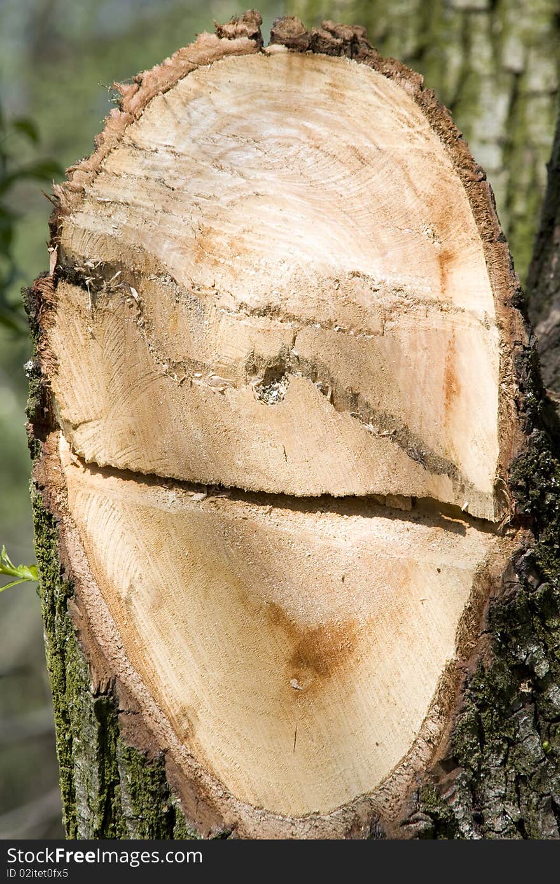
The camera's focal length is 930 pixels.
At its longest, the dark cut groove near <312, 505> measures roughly 0.190 metres.
